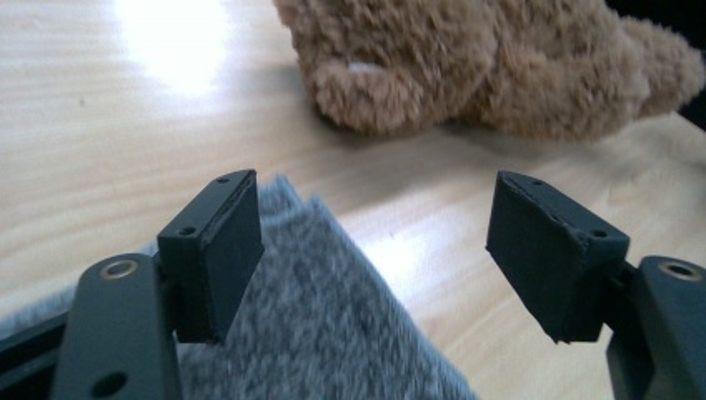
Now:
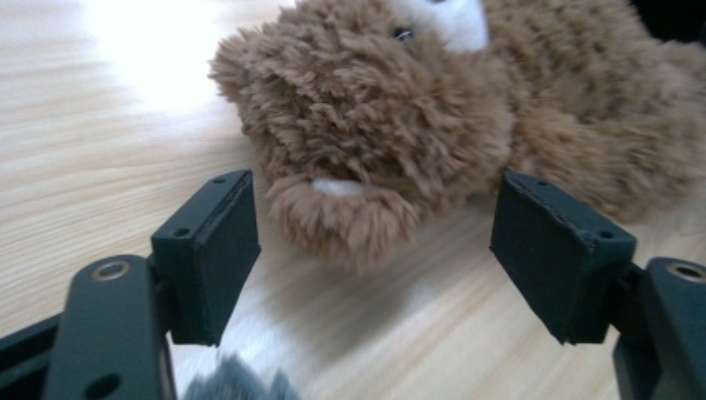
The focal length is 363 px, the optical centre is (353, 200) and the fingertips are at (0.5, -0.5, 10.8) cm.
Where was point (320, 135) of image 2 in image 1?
[358, 31]
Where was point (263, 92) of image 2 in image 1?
[320, 5]
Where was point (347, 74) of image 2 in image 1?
out of view
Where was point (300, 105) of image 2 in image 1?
[346, 12]
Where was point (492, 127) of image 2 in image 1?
[480, 40]
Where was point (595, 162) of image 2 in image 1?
[557, 86]
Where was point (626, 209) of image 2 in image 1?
[576, 120]
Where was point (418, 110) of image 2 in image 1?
[428, 16]
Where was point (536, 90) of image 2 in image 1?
[517, 33]
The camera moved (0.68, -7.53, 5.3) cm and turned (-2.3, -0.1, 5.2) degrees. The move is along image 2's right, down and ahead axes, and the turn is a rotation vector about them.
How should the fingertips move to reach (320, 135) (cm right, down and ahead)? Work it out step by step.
Same point in image 1: (358, 31)
Lens distortion: small
Corrected for the turn = (358, 31) rotated by (2.3, 0.1, -5.2) degrees = (342, 13)
Parallax in y = 13 − 135 = -122 px
Pixels from centre = 13 − 200 = -187 px
Depth = (focal length × move down − pixels from centre × move ahead) ÷ parallax = (363 × (-7.53) − (-187) × 5.3) ÷ (-122) = (-2733.39 − (-991.1)) ÷ (-122) = -1742.29 ÷ (-122) = 14.3 cm
Right of the camera = (x − centre x) × depth ÷ focal length = (320 − 353) × 14.3 ÷ 363 = -1.3 cm
Down from the camera = (y − centre y) × depth ÷ focal length = (135 − 200) × 14.3 ÷ 363 = -2.6 cm
Offset = (right, down, depth) − fingertips = (-1.3, -2.6, 14.3) − (0.5, -0.5, 10.8) = (-1.8, -2.1, 3.5) cm
Between the fingers? no
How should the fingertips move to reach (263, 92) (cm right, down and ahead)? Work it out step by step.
Same point in image 1: (320, 5)
Lens distortion: small
Corrected for the turn = (320, 5) rotated by (2.3, 0.1, -5.2) degrees = (301, -10)
Parallax in y = -10 − 92 = -102 px
Pixels from centre = -10 − 200 = -210 px
Depth = (focal length × move down − pixels from centre × move ahead) ÷ parallax = (363 × (-7.53) − (-210) × 5.3) ÷ (-102) = (-2733.39 − (-1113)) ÷ (-102) = -1620.39 ÷ (-102) = 15.9 cm
Right of the camera = (x − centre x) × depth ÷ focal length = (263 − 353) × 15.9 ÷ 363 = -3.9 cm
Down from the camera = (y − centre y) × depth ÷ focal length = (92 − 200) × 15.9 ÷ 363 = -4.7 cm
Offset = (right, down, depth) − fingertips = (-3.9, -4.7, 15.9) − (0.5, -0.5, 10.8) = (-4.4, -4.2, 5.1) cm
Between the fingers? no
